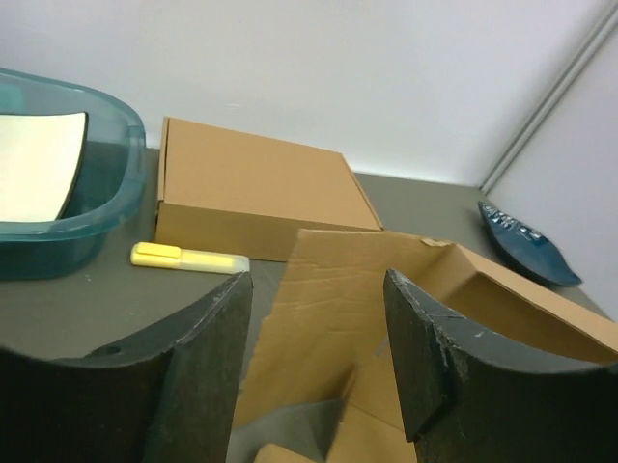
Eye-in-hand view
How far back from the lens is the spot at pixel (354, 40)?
570 mm
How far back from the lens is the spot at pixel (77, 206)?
380 mm
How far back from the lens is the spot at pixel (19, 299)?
307 mm
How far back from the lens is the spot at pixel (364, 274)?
241 mm
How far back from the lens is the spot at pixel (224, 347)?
108 mm
